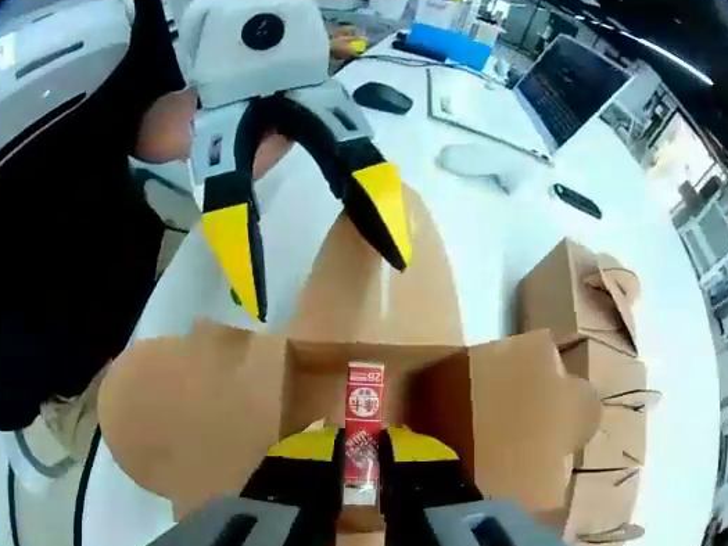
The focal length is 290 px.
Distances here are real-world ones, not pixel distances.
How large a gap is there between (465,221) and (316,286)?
0.23 metres

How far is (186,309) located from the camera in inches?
8.57

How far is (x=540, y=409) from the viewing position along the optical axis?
0.370 ft

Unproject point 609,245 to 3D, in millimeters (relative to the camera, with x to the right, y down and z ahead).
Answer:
(413, -54, 363)

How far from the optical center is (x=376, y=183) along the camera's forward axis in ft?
0.41

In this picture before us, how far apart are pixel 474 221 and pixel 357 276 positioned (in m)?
0.23

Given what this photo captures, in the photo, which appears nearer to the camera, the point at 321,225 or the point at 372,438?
the point at 372,438

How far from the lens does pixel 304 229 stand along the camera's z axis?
0.915ft

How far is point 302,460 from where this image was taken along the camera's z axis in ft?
0.25

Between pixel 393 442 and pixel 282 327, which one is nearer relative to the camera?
pixel 393 442

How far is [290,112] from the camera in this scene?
0.15 meters

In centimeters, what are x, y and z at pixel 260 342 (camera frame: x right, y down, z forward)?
(-4.9, 3.3, 13.0)

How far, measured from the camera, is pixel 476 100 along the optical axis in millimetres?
518

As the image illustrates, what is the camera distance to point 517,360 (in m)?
0.13

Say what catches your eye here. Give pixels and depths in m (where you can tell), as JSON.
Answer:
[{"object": "open brown paper box", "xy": [210, 387]}, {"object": "mouse", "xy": [384, 96], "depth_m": 0.413}, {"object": "table", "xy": [495, 234], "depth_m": 0.316}, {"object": "laptop", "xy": [565, 82], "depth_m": 0.405}]

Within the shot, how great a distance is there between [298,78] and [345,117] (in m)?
0.04

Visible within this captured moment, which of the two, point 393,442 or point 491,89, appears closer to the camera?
point 393,442

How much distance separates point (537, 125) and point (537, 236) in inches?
13.64
